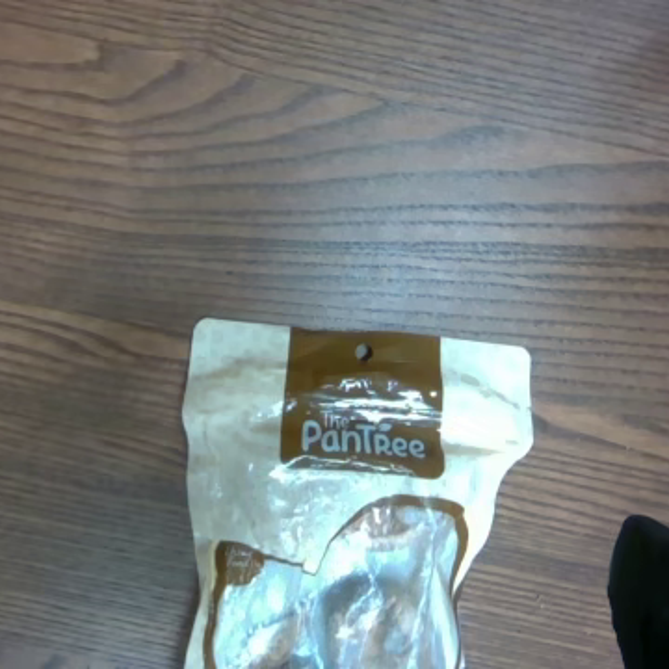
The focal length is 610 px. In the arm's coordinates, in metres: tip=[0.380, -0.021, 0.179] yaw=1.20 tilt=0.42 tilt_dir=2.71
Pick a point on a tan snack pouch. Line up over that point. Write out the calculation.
Tan snack pouch: pixel (359, 428)
Where the gripper would land: (272, 402)
Error right in the image ≈ 0.038 m
Error up in the image ≈ -0.011 m
Image right, in the arm's axes = (cos(yaw), sin(yaw)) = (cos(1.20), sin(1.20)) = (0.362, 0.932)
Image up, in the arm's axes = (-sin(yaw), cos(yaw)) = (-0.932, 0.362)
Move = error right · image right + error up · image up = 0.038 · (0.362, 0.932) + (-0.011) · (-0.932, 0.362) = (0.024, 0.031) m
Target = tip + move = (0.380, -0.021) + (0.024, 0.031) = (0.404, 0.010) m
Distance to move = √(0.024² + 0.031²) = 0.039 m
Lined up before moving (within 0.02 m)? 0.039 ≥ 0.02, so no
